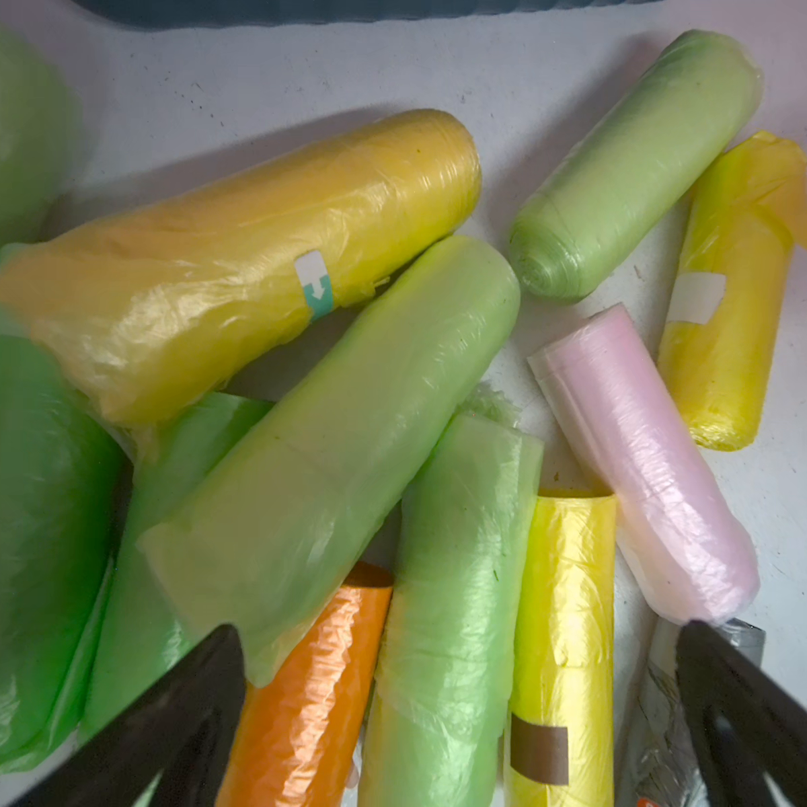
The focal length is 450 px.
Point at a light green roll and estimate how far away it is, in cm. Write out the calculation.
Position in the image: (437, 718)
Edges: (391, 605), (515, 625)
Apparent size = √((515 − 391)² + (625 − 605)²) = 126 px
Real size ≈ 4.6 cm
Distance from the camera = focal length × real size ÷ apparent size = 450 × 4.6 ÷ 126 = 16.4 cm
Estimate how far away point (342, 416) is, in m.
0.144
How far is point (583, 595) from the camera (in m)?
0.178
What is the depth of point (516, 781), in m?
0.176
